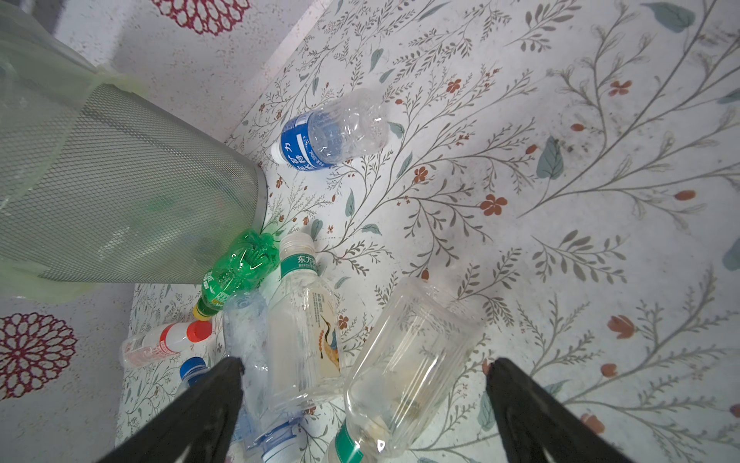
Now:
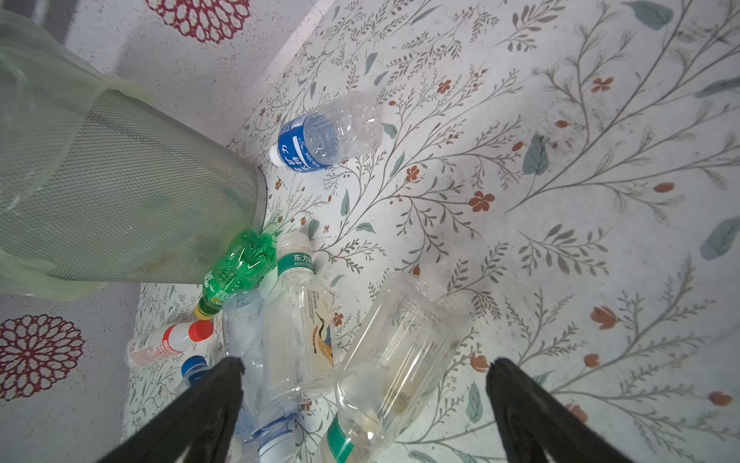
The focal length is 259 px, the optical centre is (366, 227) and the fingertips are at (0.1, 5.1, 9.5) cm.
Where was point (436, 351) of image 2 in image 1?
[449, 359]
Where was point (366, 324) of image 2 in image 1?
[377, 330]
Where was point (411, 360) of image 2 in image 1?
[426, 368]
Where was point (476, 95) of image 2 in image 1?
[488, 96]
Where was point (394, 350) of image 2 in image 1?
[402, 355]
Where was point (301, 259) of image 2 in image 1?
[305, 261]
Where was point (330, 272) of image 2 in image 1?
[335, 274]
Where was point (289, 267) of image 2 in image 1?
[292, 269]
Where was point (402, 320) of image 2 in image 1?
[411, 324]
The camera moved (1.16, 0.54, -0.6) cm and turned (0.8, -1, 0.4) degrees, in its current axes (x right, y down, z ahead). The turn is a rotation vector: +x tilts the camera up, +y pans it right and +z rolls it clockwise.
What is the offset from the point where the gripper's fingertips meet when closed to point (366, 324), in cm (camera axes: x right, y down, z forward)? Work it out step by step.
Same point in image 1: (377, 330)
Lens distortion: small
With the camera's turn undone = (377, 330) rotated by (-0.8, 1, -0.4) degrees = (382, 334)
Disparity in x = 382 - 366 = 16 px
Pixels from centre = 382 - 366 = 16 px
Depth = (focal length · move right - pixels from centre · move ahead) / disparity = (259 · 1.16 - 16 · (-0.6)) / 16 = (300.44 - (-9.6)) / 16 = 310.04 / 16 = 19.4 cm
Right of the camera ≈ 0.0 cm
Down from the camera ≈ 6.8 cm
Offset = (right, down, depth) - fingertips = (0.0, 6.8, 19.4) - (0.1, 5.1, 9.5) = (-0.1, 1.7, 9.9) cm
Would the fingertips close on that exact spot? no
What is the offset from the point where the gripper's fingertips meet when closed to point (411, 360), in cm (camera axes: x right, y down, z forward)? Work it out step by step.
Same point in image 1: (426, 368)
Lens distortion: small
With the camera's turn undone = (426, 368) rotated by (-0.8, 1, -0.4) degrees = (432, 373)
Disparity in x = 432 - 411 = 21 px
Pixels from centre = 432 - 366 = 66 px
Depth = (focal length · move right - pixels from centre · move ahead) / disparity = (259 · 1.16 - 66 · (-0.6)) / 21 = (300.44 - (-39.6)) / 21 = 340.04 / 21 = 16.2 cm
Right of the camera ≈ 2.8 cm
Down from the camera ≈ 7.8 cm
Offset = (right, down, depth) - fingertips = (2.8, 7.8, 16.2) - (0.1, 5.1, 9.5) = (2.7, 2.7, 6.7) cm
Would the fingertips close on that exact spot? no
